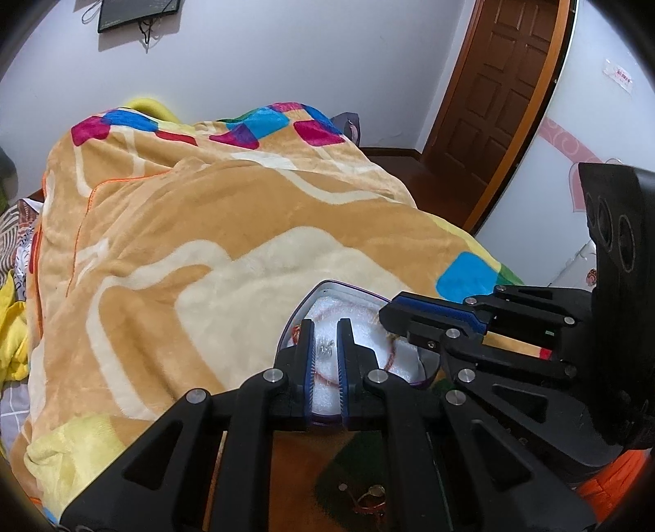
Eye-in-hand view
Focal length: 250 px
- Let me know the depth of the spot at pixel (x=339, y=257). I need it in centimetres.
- About 22.8 centimetres.
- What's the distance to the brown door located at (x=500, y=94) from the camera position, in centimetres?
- About 111.7 centimetres.
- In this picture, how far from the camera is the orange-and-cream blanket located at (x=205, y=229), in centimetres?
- About 20.1 centimetres.
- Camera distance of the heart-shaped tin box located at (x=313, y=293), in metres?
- About 0.173 metres.
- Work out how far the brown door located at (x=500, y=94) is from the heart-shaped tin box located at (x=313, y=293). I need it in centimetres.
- About 192.1 centimetres.
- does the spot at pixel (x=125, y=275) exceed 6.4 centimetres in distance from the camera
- Yes.
